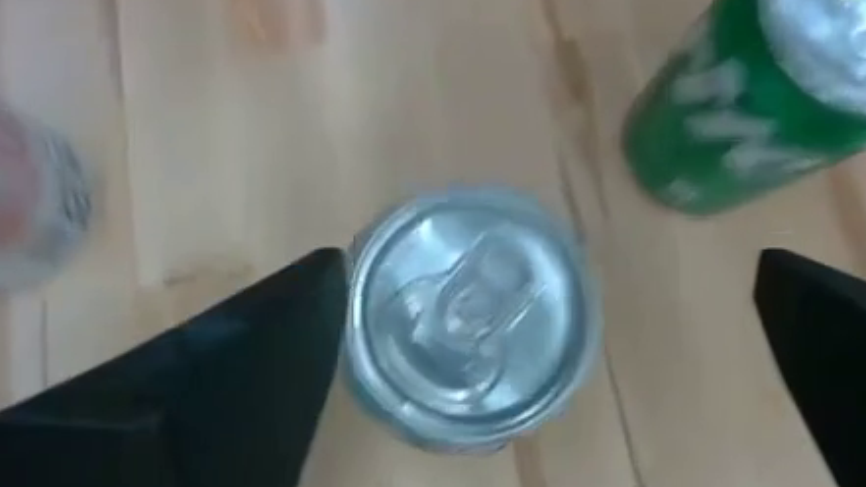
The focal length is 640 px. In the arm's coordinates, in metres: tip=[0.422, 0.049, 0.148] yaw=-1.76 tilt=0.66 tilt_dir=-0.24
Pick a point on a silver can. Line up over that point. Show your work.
Silver can: pixel (474, 326)
Going straight down, the gripper lands at: (546, 302)
Error right in the picture ≈ -0.016 m
Error up in the picture ≈ -0.006 m
Picture right, in the arm's axes = (cos(yaw), sin(yaw)) = (cos(-1.76), sin(-1.76)) = (-0.188, -0.982)
Picture up, in the arm's axes = (-sin(yaw), cos(yaw)) = (0.982, -0.188)
Move = error right × picture right + error up × picture up = -0.016 × (-0.188, -0.982) + (-0.006) × (0.982, -0.188) = (-0.003, 0.017) m
New position = tip + move = (0.422, 0.049) + (-0.003, 0.017) = (0.419, 0.066) m
Distance to move = √((-0.003)² + 0.017²) = 0.017 m
Lined up before moving (within 0.02 m)? 0.017 < 0.02, so yes
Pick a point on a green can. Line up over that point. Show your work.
Green can: pixel (800, 71)
Going straight down, the gripper lands at: (546, 302)
Error right in the picture ≈ 0.066 m
Error up in the picture ≈ 0.059 m
Picture right, in the arm's axes = (cos(yaw), sin(yaw)) = (cos(-1.76), sin(-1.76)) = (-0.188, -0.982)
Picture up, in the arm's axes = (-sin(yaw), cos(yaw)) = (0.982, -0.188)
Move = error right × picture right + error up × picture up = 0.066 × (-0.188, -0.982) + 0.059 × (0.982, -0.188) = (0.046, -0.076) m
New position = tip + move = (0.422, 0.049) + (0.046, -0.076) = (0.468, -0.027) m
Distance to move = √(0.046² + (-0.076)²) = 0.089 m
Lined up before moving (within 0.02 m)? 0.089 ≥ 0.02, so no
